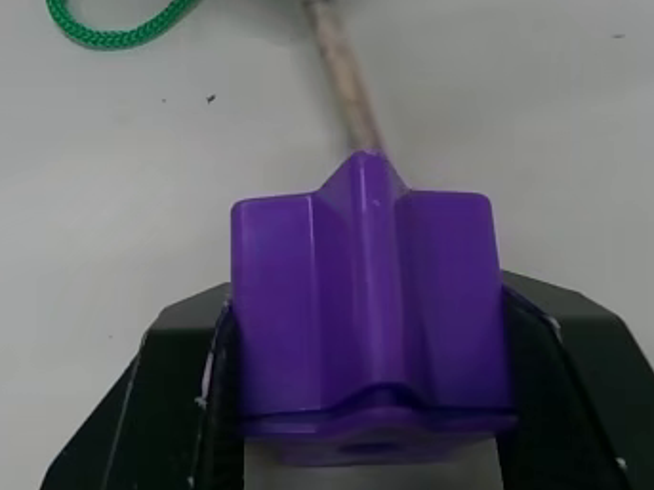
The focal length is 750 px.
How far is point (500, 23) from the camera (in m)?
0.129
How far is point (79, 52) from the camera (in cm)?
13.2
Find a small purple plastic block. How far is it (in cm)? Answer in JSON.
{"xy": [363, 279], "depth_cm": 7.8}
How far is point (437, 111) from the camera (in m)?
0.121
